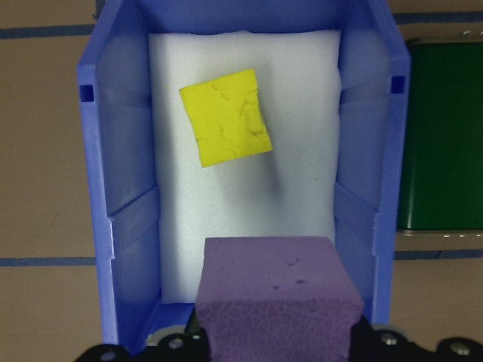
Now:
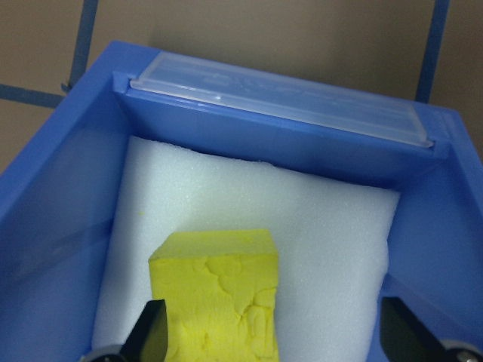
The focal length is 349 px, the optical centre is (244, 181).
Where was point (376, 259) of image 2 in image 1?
[333, 81]
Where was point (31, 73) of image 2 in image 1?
[69, 13]
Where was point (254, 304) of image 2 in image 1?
[246, 103]
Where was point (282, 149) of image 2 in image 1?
[250, 15]
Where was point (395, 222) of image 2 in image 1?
[341, 52]
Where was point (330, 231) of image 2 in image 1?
[297, 69]
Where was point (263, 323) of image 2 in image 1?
[253, 112]
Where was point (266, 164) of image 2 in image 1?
[243, 31]
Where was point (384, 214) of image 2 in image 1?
[332, 48]
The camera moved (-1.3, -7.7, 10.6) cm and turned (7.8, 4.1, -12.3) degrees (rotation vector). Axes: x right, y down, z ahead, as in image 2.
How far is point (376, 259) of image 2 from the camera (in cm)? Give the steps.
Same point in image 1: (333, 81)
Lens distortion: small
With the camera's turn undone = (333, 81) rotated by (-7.8, -4.1, 12.3) degrees = (318, 149)
Parallax in y = 149 − 259 = -110 px
Pixels from centre = 149 − 181 = -32 px
Depth = (focal length × move down − pixels from centre × move ahead) / parallax = (349 × (-7.7) − (-32) × 10.6) / (-110) = (-2687.3 − (-339.2)) / (-110) = -2348.1 / (-110) = 21.3 cm
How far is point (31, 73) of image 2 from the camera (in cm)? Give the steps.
Same point in image 1: (69, 13)
Lens distortion: small
With the camera's turn undone = (69, 13) rotated by (-7.8, -4.1, 12.3) degrees = (83, 29)
Parallax in x = 83 − 31 = 52 px
Pixels from centre = 83 − 244 = -161 px
Depth = (focal length × move right − pixels from centre × move ahead) / parallax = (349 × (-1.3) − (-161) × 10.6) / 52 = (-453.7 − (-1706.6)) / 52 = 1252.9 / 52 = 24.1 cm
